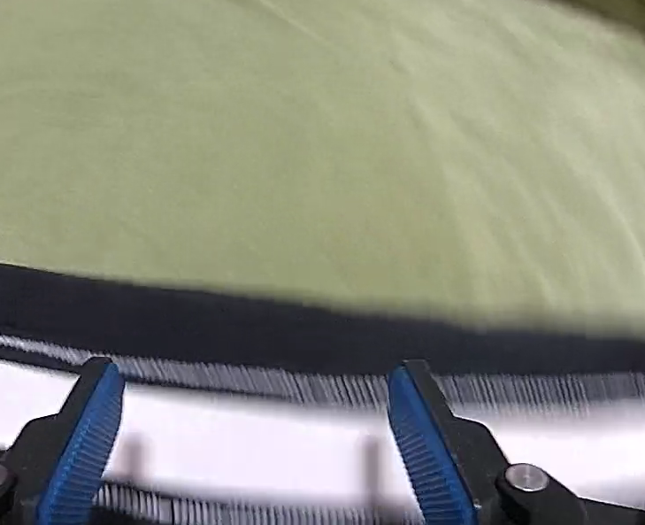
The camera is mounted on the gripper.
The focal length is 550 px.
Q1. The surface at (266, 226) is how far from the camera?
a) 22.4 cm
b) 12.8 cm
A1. a

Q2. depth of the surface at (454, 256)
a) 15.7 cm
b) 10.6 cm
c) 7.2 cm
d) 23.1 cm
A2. d

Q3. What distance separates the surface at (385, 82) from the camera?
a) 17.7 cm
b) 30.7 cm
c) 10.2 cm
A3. b

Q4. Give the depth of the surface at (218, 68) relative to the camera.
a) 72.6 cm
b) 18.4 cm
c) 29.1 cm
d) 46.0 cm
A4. c

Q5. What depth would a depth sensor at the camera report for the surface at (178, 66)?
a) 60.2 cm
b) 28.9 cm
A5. b

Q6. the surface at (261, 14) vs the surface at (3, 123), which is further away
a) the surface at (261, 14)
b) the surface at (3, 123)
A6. a

